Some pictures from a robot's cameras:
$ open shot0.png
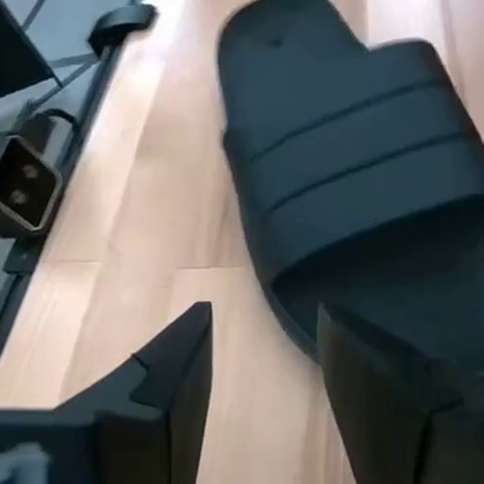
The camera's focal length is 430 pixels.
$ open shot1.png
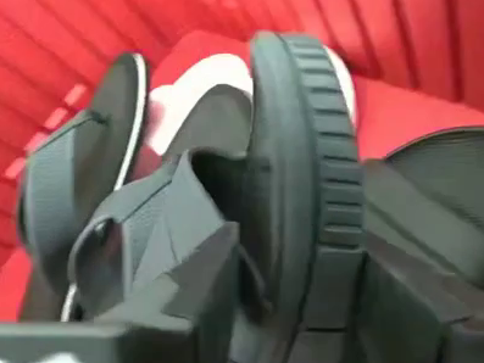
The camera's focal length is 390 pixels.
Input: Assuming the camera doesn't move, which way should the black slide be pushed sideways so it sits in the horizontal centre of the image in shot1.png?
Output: left
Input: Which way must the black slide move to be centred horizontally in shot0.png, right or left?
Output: left
